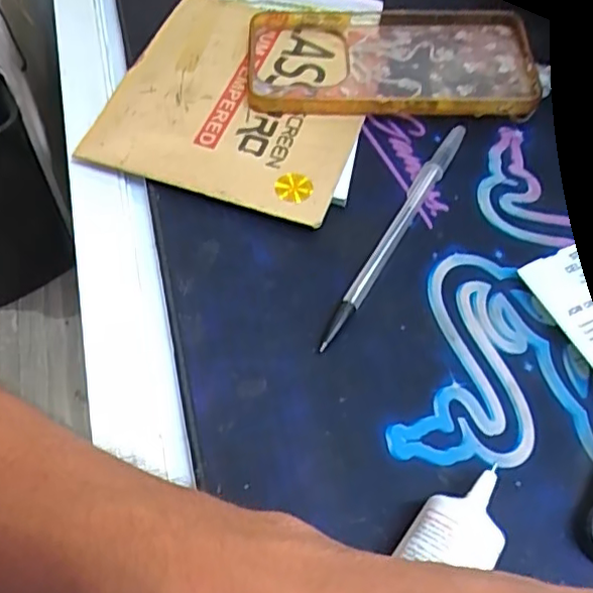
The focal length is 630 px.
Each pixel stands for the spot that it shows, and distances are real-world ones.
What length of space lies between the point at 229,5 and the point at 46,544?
34.4cm

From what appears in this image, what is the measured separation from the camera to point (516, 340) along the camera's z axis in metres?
0.294

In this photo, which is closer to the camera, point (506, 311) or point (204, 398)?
point (204, 398)

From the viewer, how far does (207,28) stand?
38.3cm

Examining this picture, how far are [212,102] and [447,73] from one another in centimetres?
14.1

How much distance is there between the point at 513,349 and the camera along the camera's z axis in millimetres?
292

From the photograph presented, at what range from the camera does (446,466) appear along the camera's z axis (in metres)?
0.263

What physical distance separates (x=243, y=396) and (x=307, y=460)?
0.039 metres

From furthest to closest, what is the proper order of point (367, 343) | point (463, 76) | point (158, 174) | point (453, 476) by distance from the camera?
point (463, 76), point (158, 174), point (367, 343), point (453, 476)

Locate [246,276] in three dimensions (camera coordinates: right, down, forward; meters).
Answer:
(-0.024, -0.009, 0.305)

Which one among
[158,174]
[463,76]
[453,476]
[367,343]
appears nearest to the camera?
[453,476]

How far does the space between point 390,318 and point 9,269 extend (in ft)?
4.090

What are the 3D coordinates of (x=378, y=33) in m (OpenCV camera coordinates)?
(0.051, -0.163, 0.391)

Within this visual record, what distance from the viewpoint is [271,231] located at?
0.320 metres

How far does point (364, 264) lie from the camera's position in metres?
0.306

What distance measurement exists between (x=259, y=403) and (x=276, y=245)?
8.4cm

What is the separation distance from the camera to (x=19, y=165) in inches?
44.94

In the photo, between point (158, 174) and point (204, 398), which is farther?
point (158, 174)

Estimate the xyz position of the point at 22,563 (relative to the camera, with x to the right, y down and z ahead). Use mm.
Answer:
(-75, 73, 174)

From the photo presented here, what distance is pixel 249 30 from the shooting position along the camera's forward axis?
0.384m

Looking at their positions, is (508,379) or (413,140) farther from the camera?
(413,140)

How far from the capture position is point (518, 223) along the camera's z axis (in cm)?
33.4

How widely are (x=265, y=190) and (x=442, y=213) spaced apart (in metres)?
0.094
